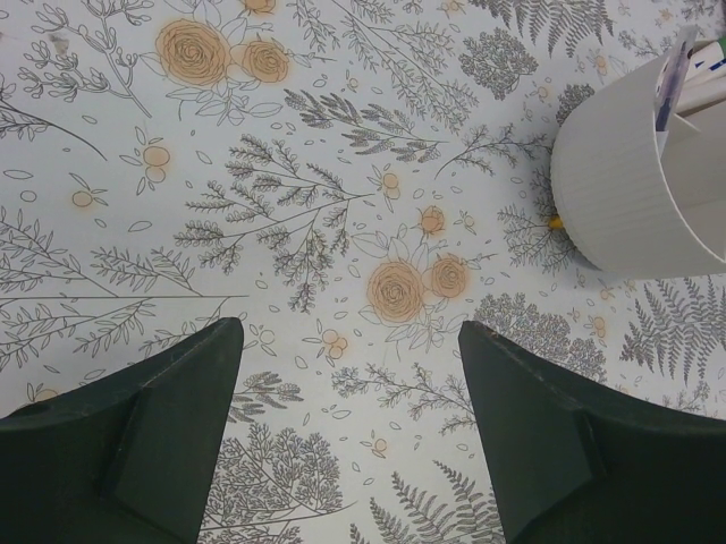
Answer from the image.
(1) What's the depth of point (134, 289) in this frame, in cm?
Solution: 22.4 cm
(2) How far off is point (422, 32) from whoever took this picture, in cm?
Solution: 31.1 cm
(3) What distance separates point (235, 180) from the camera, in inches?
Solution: 9.8 in
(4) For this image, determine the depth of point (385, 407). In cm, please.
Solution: 26.9 cm
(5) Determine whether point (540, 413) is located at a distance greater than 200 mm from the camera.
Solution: no
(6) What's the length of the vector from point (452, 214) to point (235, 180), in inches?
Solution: 5.7 in
